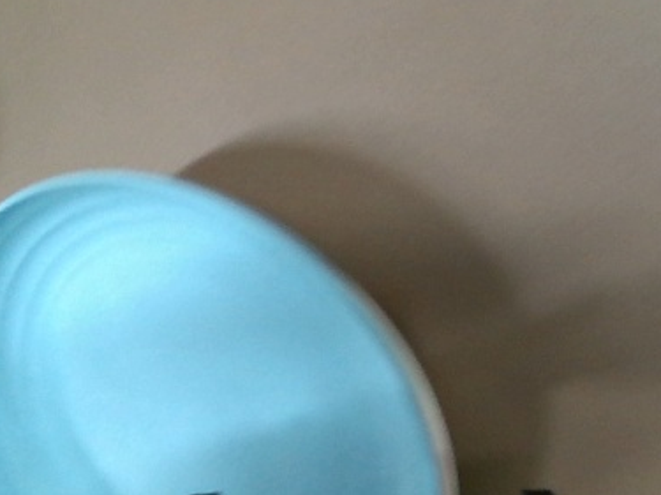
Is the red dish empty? The dish is light blue rather than red, and the part in view looks empty.
How far is the blue plate seen at column 170, row 402 from where the picture was taken? Answer in m. 0.265 m.
depth from camera for the spot at pixel column 476, row 240
Answer in m. 0.224 m.
How far is the spot at pixel column 388, row 360 away from the blue plate seen at column 170, row 402? Answer in m. 0.092 m.
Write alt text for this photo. A blurry close-up of a light blue round dish casting a shadow on a plain brownish-grey surface.
how far away is the spot at pixel column 349, row 418 from the camera in this shot
Answer in m. 0.234 m.
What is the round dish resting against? It appears to be against a plain brownish-grey surface.
